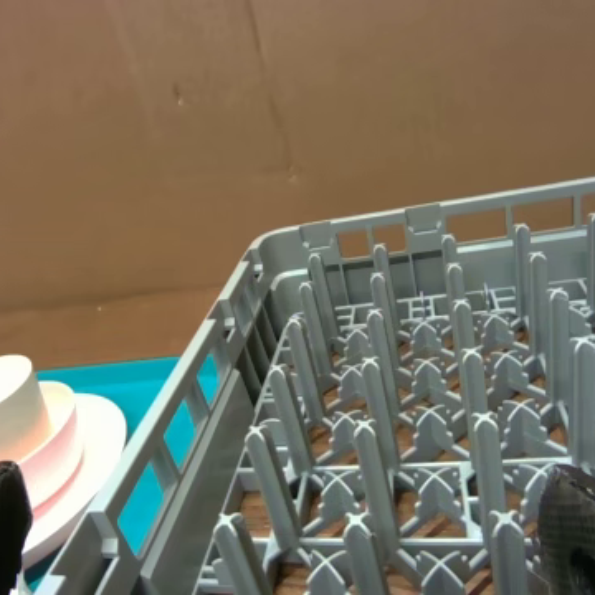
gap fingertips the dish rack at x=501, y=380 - 30.9 cm
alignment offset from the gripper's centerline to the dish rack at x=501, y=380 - right 14.8 cm, down 13.3 cm
